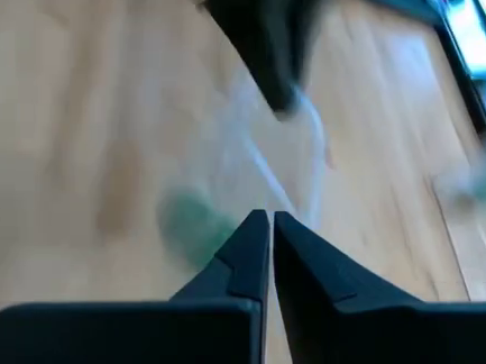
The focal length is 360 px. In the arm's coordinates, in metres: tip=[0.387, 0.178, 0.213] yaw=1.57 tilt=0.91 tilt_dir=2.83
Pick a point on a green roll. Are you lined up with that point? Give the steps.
Green roll: pixel (192, 220)
Where the gripper would land, going straight down: (148, 307)
Gap right in the image ≈ 0.032 m
Gap up in the image ≈ 0.077 m
Image right, in the arm's axes = (cos(yaw), sin(yaw)) = (cos(1.57), sin(1.57)) = (0.001, 1.000)
Image up, in the arm's axes = (-sin(yaw), cos(yaw)) = (-1.000, 0.001)
Move = gap right × image right + gap up × image up = 0.032 × (0.001, 1.000) + 0.077 × (-1.000, 0.001) = (-0.077, 0.032) m
Target = tip + move = (0.387, 0.178) + (-0.077, 0.032) = (0.310, 0.210) m
Length of the move = √((-0.077)² + 0.032²) = 0.083 m
Lined up (within 0.02 m)? 0.083 ≥ 0.02, so no
